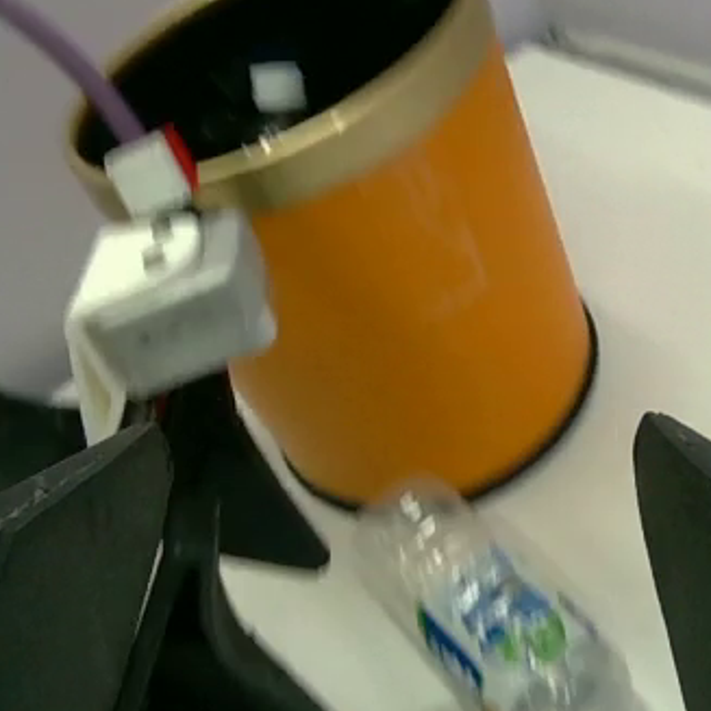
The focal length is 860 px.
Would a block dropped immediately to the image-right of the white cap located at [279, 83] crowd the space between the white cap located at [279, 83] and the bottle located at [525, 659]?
Yes.
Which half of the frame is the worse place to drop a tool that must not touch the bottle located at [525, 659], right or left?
Right.
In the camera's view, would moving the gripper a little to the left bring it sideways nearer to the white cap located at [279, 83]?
Yes.
